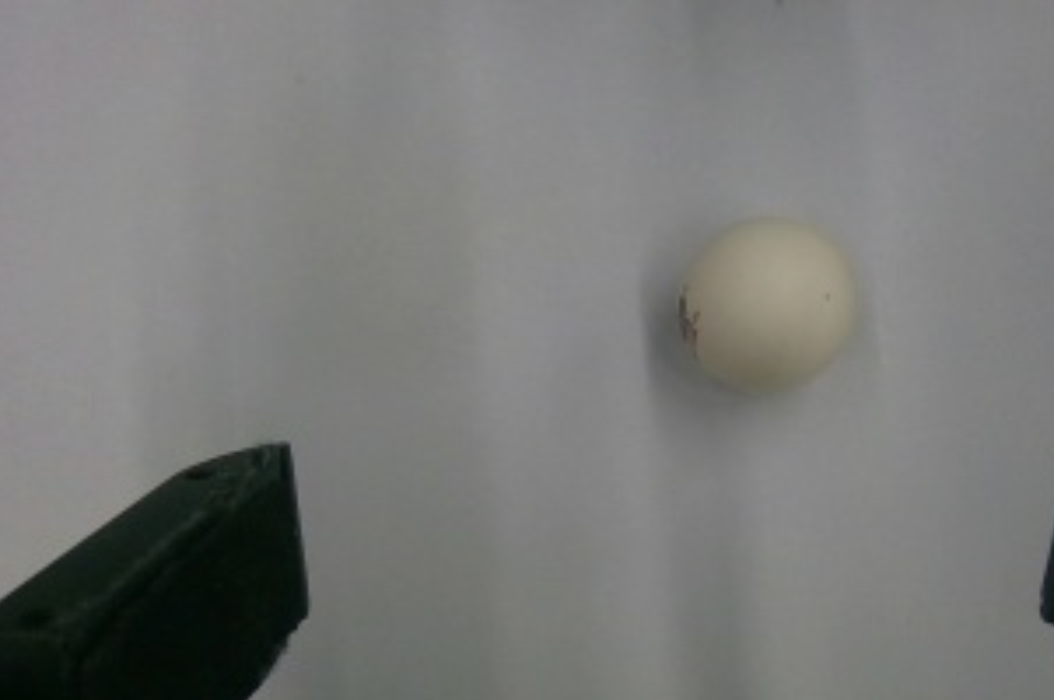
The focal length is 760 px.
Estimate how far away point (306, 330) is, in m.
0.216
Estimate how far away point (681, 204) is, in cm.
20.6
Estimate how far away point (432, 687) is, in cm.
20.4
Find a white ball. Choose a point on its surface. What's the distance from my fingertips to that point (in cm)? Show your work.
Where the fingertips would meet: pixel (670, 470), depth ≈ 11.4 cm
White ball: pixel (768, 306), depth ≈ 16.4 cm
Ahead = object depth - fingertip depth = 16.4 - 11.4 = 5.0 cm
Right of the fingertips ≈ 2.5 cm
Down from the fingertips ≈ -3.2 cm
Straight-line distance = √(ahead² + right² + down²) = √(5.0² + 2.5² + (-3.2)²) = 6.4 cm
